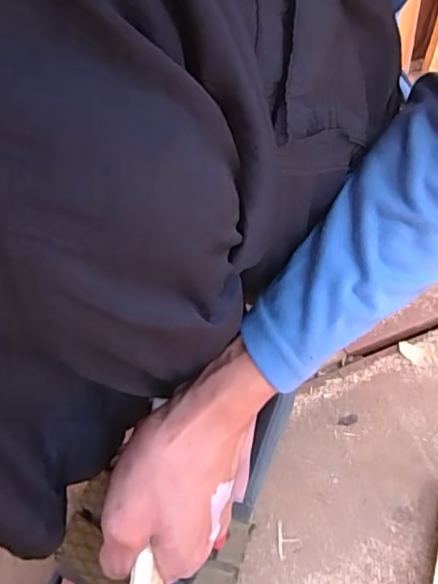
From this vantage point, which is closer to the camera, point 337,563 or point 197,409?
point 197,409

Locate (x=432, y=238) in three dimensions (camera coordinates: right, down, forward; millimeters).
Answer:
(108, -27, 264)

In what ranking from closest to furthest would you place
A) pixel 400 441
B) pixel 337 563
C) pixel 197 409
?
pixel 197 409, pixel 337 563, pixel 400 441

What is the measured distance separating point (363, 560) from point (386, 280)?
0.235 metres

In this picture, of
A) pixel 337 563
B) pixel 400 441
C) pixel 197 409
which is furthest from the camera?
pixel 400 441

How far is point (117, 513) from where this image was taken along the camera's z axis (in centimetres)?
28.8

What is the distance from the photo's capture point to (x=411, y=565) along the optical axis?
0.395 meters

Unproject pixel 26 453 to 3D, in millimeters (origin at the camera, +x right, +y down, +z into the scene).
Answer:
(-92, 77, 286)

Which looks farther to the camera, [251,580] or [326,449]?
[326,449]

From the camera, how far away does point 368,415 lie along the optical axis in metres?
0.463

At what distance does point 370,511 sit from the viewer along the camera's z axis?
0.418m

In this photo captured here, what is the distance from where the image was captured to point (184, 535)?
11.61 inches

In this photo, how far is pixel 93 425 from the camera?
327 millimetres

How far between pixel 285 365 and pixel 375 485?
206 mm

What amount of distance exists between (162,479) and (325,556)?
0.603 ft

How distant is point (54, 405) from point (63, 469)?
5.4cm

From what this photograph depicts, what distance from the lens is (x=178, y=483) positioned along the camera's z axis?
0.949 ft

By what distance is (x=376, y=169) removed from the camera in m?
0.278

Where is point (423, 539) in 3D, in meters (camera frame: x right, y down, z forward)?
(0.151, 0.181, 0.403)

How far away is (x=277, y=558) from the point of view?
0.407 meters

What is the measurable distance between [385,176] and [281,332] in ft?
0.319

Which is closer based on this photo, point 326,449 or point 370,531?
point 370,531

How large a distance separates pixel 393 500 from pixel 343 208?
25.5 centimetres
